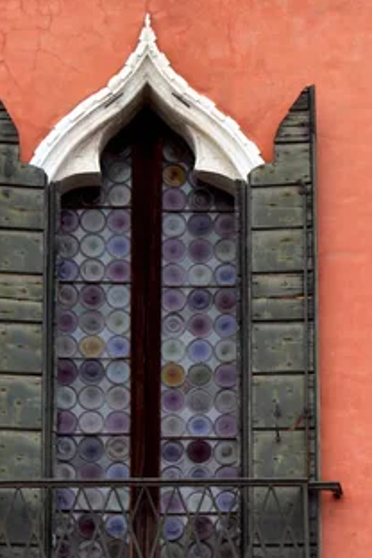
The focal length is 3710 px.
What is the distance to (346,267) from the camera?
602 inches

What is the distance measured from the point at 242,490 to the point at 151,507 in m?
0.37

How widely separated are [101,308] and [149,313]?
0.69 feet

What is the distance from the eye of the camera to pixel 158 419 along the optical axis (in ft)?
50.0

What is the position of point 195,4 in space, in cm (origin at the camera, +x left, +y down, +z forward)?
(-4, -116, 1576)

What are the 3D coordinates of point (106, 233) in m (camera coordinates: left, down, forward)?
(0.33, -0.19, 15.57)

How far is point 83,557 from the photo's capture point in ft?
48.7

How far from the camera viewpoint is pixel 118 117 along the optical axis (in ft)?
50.8

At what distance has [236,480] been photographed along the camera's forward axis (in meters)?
14.6

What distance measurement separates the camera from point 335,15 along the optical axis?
15.7 m

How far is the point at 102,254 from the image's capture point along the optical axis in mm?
15536

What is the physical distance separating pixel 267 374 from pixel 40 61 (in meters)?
1.75

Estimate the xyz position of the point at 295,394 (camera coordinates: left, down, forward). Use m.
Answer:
(-0.44, 0.46, 14.93)

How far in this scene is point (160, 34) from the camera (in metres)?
15.7

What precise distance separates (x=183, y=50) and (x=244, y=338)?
1.34m

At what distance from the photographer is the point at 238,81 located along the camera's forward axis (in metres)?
15.6

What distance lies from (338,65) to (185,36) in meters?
0.66

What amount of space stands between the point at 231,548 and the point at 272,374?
0.75m
